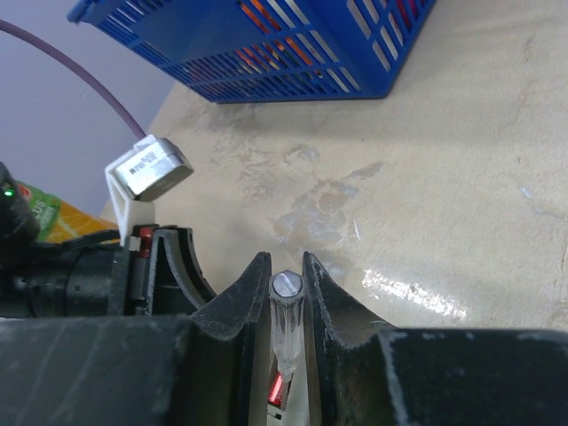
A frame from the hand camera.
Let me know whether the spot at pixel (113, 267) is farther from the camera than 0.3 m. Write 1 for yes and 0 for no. 0
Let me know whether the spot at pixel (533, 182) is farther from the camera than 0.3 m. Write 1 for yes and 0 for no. 0
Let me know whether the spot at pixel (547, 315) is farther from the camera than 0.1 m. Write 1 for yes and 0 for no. 1
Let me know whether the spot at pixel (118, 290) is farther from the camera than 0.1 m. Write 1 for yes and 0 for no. 1
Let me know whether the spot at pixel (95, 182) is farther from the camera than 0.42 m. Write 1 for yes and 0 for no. 1
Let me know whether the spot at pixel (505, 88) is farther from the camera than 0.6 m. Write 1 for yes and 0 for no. 0
